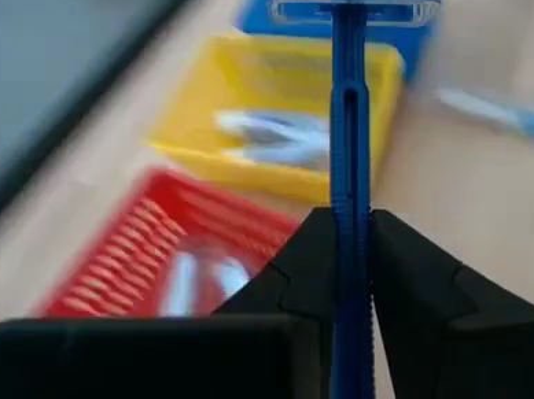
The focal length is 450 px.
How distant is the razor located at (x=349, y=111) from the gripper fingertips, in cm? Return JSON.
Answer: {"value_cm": 3.0}
